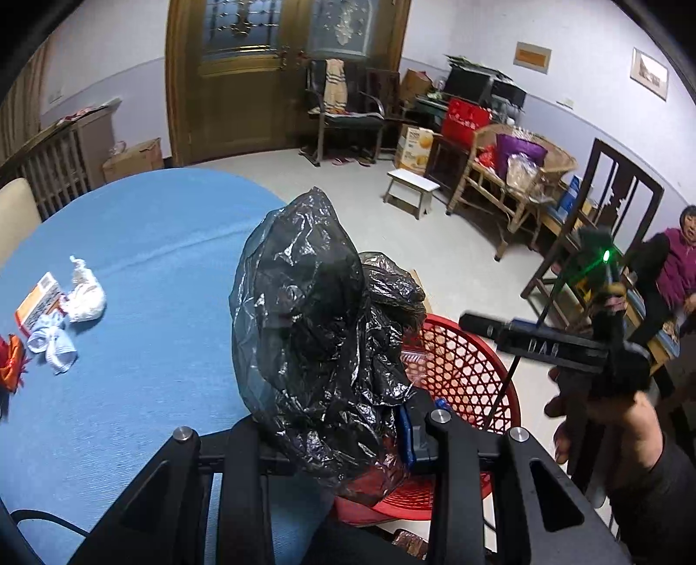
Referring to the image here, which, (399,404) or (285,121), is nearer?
(399,404)

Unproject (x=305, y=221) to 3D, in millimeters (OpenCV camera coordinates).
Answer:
(-14, -25, 85)

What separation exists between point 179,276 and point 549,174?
1.730m

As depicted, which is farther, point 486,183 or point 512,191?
point 486,183

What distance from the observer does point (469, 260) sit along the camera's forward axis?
55.51 inches

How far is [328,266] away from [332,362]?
1.14 inches

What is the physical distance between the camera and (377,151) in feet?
7.068

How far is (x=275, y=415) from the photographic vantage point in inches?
2.84

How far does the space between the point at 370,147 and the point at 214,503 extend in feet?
8.965

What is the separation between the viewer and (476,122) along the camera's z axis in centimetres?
136.3

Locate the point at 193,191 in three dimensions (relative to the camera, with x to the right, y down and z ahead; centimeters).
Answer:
(-27.4, -18.8, 39.4)

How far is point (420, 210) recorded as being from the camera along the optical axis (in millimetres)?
1578

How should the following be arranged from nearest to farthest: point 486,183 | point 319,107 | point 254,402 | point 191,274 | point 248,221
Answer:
point 254,402 < point 191,274 < point 248,221 < point 486,183 < point 319,107

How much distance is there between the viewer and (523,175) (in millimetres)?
1145

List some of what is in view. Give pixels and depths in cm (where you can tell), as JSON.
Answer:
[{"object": "blue table", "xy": [144, 243], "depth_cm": 29.1}, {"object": "crumpled black plastic bag", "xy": [313, 330], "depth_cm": 7.6}, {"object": "white stool", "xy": [413, 184], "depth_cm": 150.2}, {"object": "red mesh basket", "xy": [470, 370]}, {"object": "wicker bench", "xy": [558, 158]}, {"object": "small box", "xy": [37, 301]}]

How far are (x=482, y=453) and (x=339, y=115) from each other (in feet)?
7.454

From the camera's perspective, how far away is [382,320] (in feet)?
0.303

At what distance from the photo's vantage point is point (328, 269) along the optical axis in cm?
7.7
